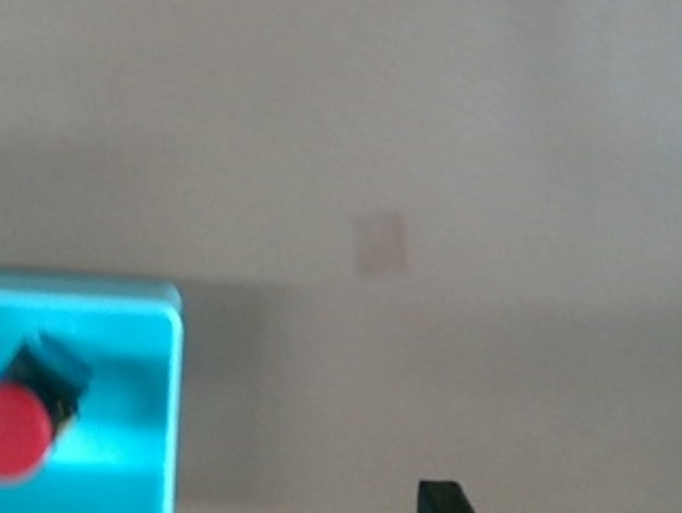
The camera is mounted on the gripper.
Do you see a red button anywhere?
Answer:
yes
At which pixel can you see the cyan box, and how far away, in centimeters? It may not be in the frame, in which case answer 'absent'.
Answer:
(149, 418), 39.1 centimetres
